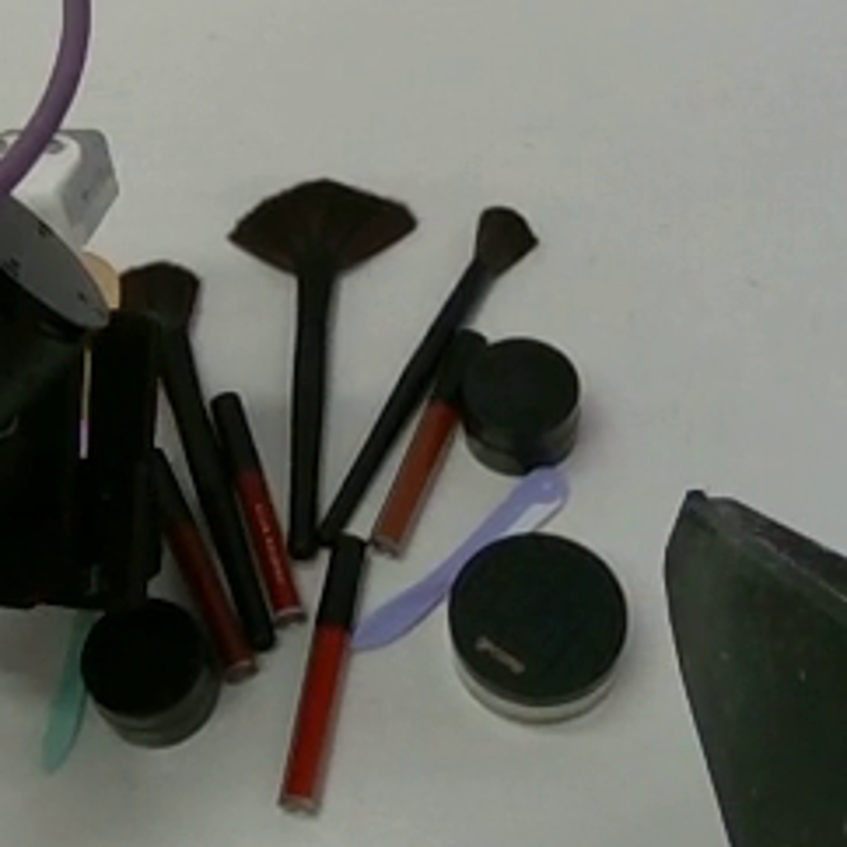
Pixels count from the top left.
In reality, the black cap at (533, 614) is 60 millimetres wide.
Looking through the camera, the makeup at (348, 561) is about 520 millimetres away.
